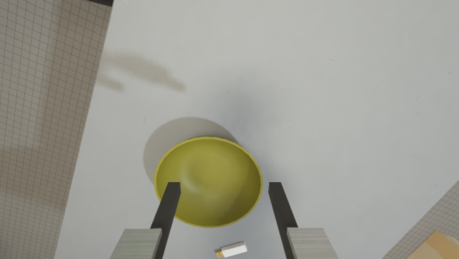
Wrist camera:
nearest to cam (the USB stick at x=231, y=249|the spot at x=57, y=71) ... The USB stick at x=231, y=249
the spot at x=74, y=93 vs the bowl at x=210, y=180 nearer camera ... The bowl at x=210, y=180
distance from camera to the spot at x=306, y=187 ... 0.344 meters
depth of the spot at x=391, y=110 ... 0.300 meters
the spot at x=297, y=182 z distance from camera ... 0.341 meters
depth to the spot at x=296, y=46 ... 0.268 meters
